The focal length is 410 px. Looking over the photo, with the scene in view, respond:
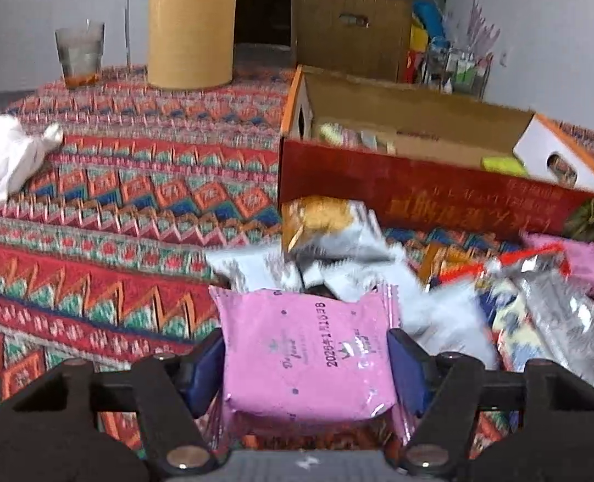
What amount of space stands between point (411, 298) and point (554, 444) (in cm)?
18.1

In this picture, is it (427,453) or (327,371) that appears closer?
(427,453)

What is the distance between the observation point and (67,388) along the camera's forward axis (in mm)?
81

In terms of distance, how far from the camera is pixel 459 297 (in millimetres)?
228

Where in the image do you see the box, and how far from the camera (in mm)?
[426,183], 300 mm

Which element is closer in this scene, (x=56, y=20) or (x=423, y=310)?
(x=423, y=310)

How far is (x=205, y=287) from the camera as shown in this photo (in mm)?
260

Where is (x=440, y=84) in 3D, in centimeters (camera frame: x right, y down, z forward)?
(76.8, -83.9, 199.7)

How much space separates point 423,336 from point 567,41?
1.574 metres

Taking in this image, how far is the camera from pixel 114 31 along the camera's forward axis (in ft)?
7.825

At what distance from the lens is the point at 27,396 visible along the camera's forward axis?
7.3 cm

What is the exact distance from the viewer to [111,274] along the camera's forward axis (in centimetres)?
25.9

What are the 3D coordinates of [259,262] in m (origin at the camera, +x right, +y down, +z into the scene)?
(-0.023, 0.014, 0.257)

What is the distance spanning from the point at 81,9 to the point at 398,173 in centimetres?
298.9

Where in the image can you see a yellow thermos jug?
[193,2]

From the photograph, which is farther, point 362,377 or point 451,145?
point 451,145

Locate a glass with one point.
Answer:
[80,49]

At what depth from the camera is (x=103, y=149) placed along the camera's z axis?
403 mm

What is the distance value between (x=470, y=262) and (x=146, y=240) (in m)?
0.238

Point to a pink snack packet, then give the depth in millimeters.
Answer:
(308, 353), 129 millimeters

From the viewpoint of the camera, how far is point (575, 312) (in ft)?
0.643
